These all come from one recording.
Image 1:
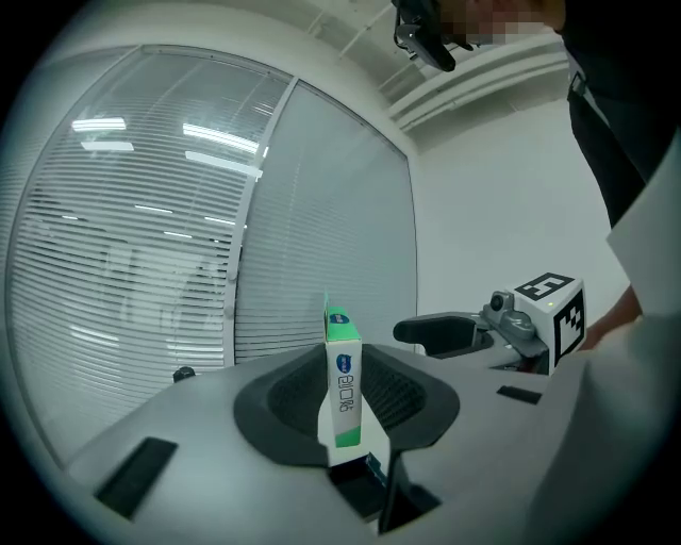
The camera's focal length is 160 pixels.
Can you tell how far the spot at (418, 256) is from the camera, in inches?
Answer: 42.9 inches
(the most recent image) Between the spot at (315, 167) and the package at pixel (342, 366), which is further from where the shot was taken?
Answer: The spot at (315, 167)
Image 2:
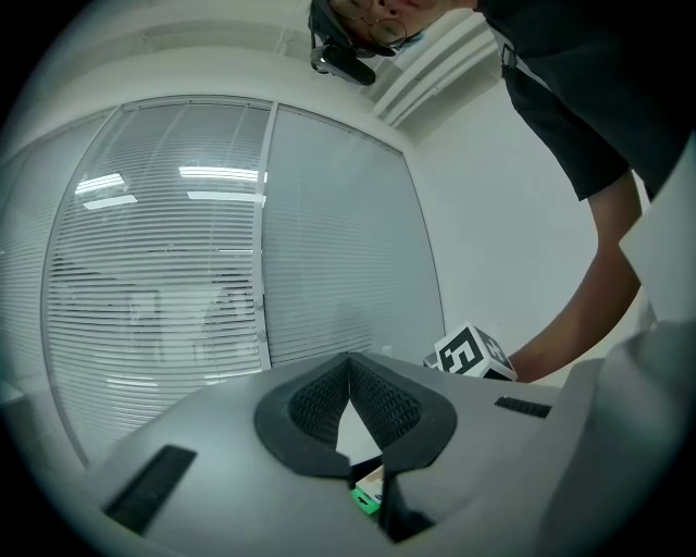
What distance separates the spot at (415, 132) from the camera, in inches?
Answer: 46.0 inches
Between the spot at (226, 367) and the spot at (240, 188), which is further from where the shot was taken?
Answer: The spot at (240, 188)
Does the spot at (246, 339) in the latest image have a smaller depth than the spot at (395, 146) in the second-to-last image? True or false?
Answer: True
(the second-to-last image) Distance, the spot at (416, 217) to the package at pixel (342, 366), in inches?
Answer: 49.0 inches
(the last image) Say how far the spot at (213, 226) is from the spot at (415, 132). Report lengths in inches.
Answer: 69.4 inches
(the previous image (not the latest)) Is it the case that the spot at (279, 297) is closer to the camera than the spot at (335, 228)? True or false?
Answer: True
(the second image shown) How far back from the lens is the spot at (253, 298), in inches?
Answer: 19.9 inches
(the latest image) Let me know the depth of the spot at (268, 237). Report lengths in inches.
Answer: 22.4 inches
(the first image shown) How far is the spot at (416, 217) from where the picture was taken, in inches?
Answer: 43.3 inches
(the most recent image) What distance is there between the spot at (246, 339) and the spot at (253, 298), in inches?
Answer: 5.5 inches
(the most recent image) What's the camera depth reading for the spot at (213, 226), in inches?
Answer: 18.8 inches
